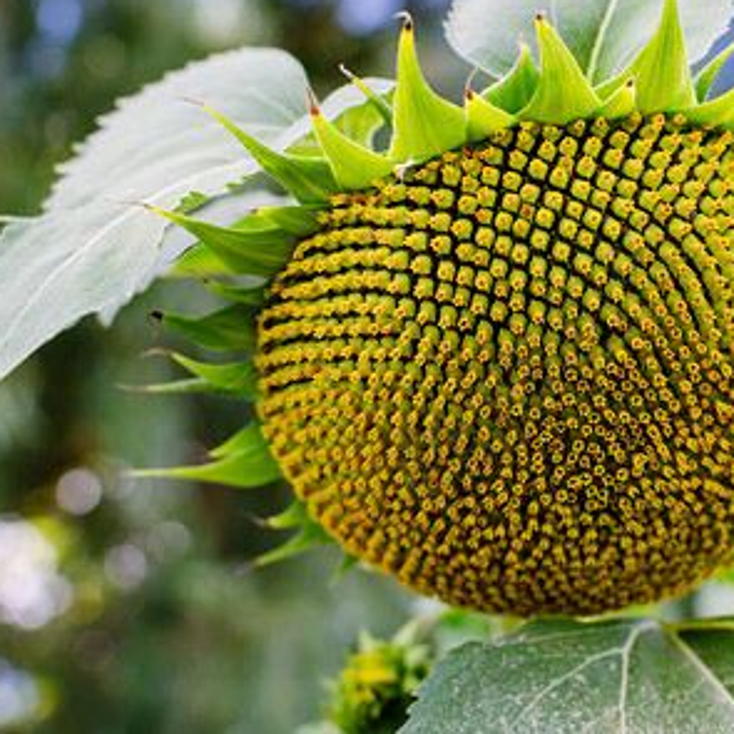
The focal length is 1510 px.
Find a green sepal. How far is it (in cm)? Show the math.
Location: (240, 245)
Edges: (148, 207), (289, 257)
Apparent size = sqrt((289 - 148)**2 + (257 - 207)**2) = 150 px
Real size ~ 4.3 cm
Distance from the camera = focal length * real size / apparent size = 1510 * 4.3 / 150 = 43.3 cm
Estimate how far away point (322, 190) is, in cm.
42.6
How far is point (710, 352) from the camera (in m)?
0.418
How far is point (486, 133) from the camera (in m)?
0.420
